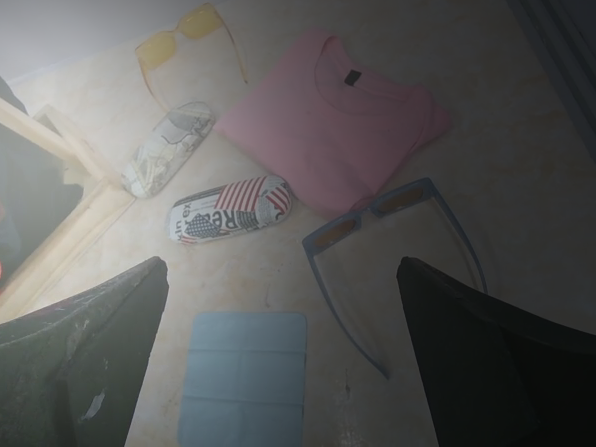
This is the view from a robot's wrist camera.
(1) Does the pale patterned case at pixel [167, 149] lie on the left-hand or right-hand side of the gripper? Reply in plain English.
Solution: The lateral correction needed for the pale patterned case at pixel [167, 149] is to the left.
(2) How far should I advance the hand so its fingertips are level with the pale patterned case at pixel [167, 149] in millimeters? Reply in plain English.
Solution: Moving straight along its axis, the tool tip reaches the level of the pale patterned case at pixel [167, 149] after 316 millimetres.
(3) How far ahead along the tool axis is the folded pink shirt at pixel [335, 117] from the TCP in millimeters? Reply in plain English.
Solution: Along the gripper's pointing direction, the folded pink shirt at pixel [335, 117] lies ahead of the fingertips by 306 millimetres.
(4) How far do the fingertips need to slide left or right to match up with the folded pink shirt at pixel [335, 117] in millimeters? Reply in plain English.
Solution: The left-right offset of the folded pink shirt at pixel [335, 117] with respect to the end effector is 53 millimetres to the right.
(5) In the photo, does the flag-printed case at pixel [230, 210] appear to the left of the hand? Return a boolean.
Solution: true
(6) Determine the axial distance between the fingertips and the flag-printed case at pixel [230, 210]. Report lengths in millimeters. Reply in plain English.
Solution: Ignoring sideways offset, the flag-printed case at pixel [230, 210] is ahead of the fingertips along the tool axis by 206 millimetres.
